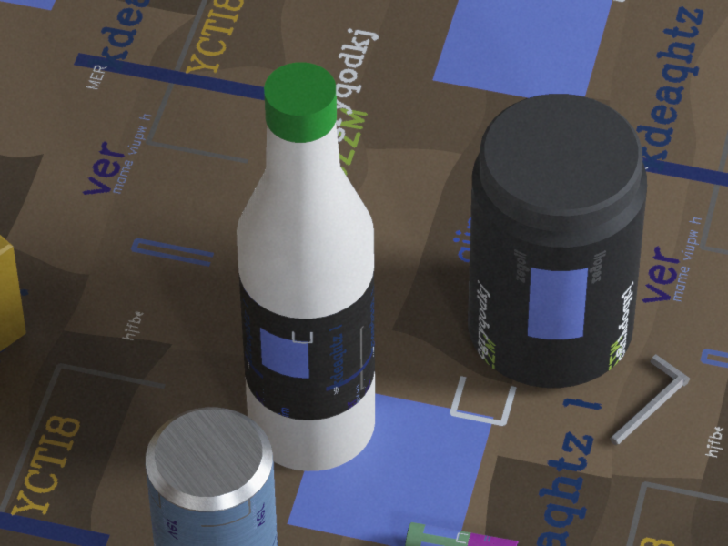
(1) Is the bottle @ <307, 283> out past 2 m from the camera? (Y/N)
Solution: N.
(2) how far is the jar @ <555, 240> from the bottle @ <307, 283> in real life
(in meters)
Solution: 0.12 m.
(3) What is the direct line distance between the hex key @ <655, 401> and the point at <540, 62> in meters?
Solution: 0.23 m.
